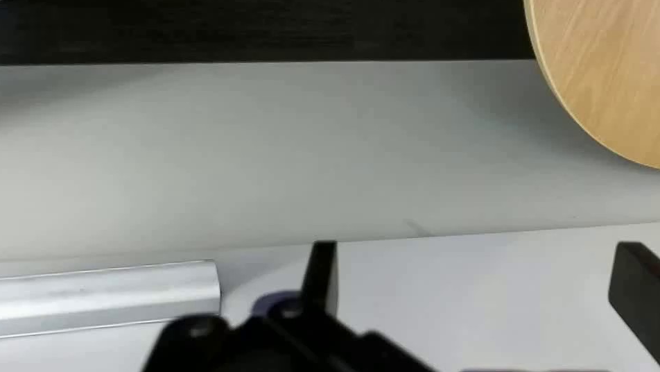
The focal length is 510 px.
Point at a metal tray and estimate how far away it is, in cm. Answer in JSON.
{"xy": [76, 296], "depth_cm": 55.4}
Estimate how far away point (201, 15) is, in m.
1.263
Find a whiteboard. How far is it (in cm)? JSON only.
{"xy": [471, 307], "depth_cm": 59.4}
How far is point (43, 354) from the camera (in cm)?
53.3
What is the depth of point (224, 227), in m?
0.717
